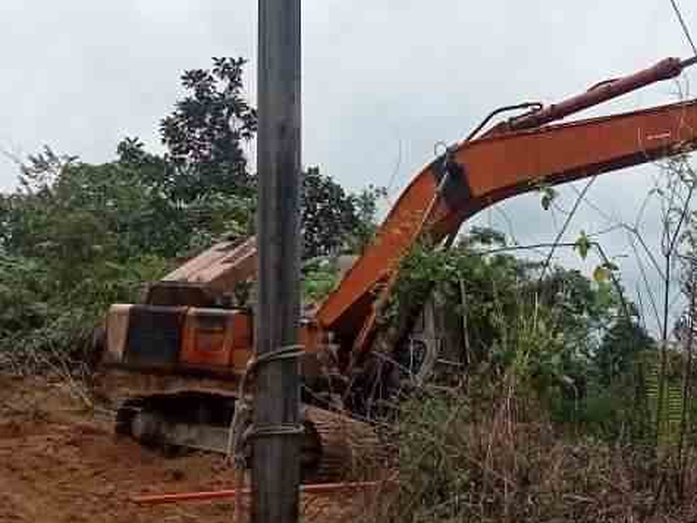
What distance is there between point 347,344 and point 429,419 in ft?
12.7

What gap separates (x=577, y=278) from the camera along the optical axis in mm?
6148

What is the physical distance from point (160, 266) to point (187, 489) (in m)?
6.58

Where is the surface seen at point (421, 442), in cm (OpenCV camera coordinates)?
(33, 81, 567)

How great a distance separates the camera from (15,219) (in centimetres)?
1990

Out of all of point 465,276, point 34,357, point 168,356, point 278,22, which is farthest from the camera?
point 34,357

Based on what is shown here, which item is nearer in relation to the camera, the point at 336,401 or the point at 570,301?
the point at 570,301

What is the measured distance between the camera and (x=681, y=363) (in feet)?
16.9

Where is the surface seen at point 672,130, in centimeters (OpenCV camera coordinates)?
(195, -79, 763)

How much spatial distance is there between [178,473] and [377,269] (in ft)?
6.76

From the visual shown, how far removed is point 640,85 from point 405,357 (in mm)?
2526

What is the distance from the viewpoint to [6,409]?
13.2m

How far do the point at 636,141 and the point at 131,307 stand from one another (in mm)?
4483

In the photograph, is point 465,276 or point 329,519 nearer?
point 329,519

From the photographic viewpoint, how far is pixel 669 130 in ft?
25.3

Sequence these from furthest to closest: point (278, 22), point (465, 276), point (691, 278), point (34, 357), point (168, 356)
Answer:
point (34, 357), point (168, 356), point (465, 276), point (278, 22), point (691, 278)

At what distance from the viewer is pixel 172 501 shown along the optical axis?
772 cm

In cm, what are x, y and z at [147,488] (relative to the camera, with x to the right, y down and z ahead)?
(-137, 154, 871)

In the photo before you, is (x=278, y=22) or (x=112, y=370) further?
(x=112, y=370)

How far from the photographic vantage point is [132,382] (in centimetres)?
1045

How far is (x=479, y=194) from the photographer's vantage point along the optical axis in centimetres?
891

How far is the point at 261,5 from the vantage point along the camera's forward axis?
6025 millimetres

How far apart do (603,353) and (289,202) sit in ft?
5.38
